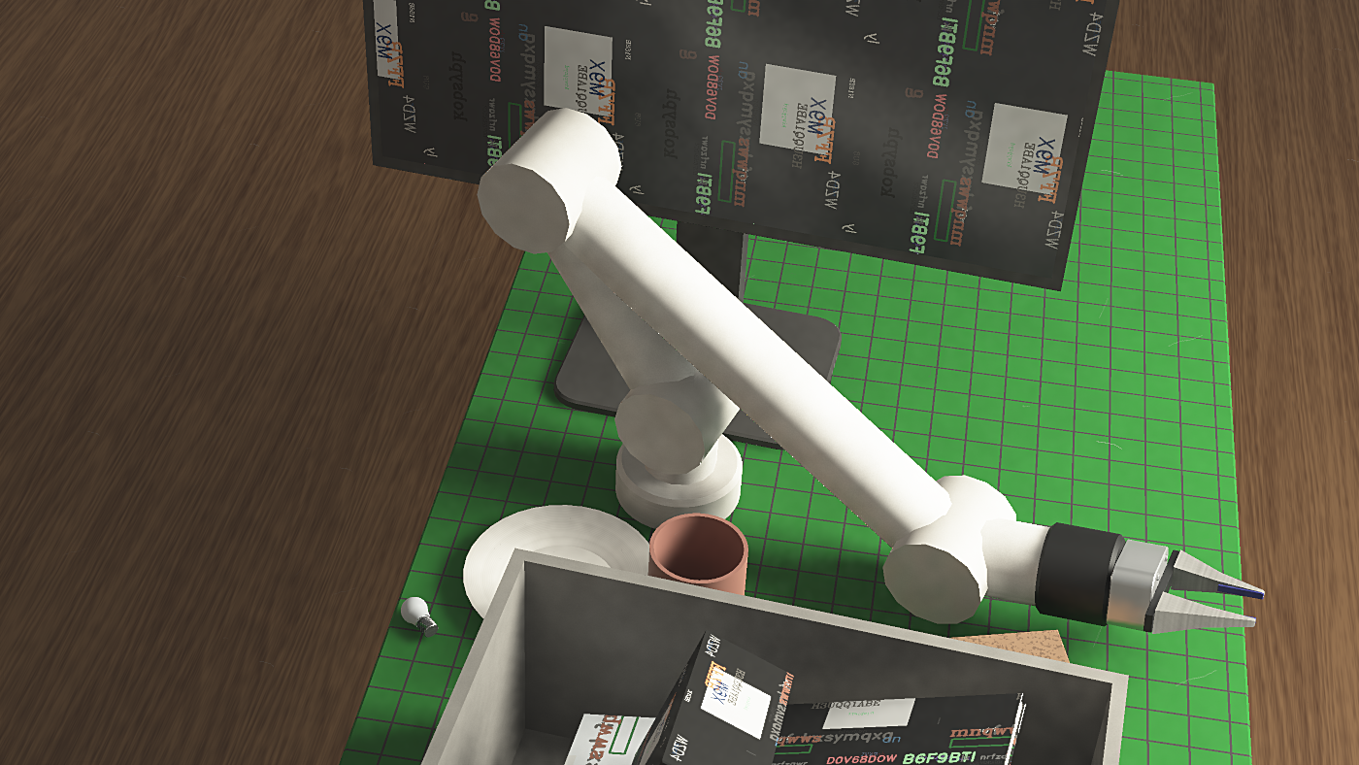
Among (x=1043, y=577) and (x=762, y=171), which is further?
(x=762, y=171)

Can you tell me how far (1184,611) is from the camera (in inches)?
57.90

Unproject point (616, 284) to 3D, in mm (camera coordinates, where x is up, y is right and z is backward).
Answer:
(70, -45, -1541)

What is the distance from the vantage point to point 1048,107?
5.119 ft

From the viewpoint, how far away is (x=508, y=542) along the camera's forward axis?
1.623 meters

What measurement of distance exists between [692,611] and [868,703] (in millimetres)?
127

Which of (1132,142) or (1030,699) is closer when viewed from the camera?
(1030,699)

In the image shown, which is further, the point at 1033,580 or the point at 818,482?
the point at 818,482

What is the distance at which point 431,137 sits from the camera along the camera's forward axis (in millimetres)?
1717

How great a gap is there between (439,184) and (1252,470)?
4.360 ft

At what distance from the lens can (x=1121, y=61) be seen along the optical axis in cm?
377.0

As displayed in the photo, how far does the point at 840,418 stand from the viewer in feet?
5.046

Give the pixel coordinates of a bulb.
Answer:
[418,615]

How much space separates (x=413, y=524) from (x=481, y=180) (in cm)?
134.9

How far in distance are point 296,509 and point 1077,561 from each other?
1.543 meters

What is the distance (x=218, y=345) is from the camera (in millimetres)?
3078

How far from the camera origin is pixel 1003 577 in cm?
152.7

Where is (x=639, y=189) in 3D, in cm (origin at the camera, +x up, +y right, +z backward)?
(15.3, -3.2, -169.9)
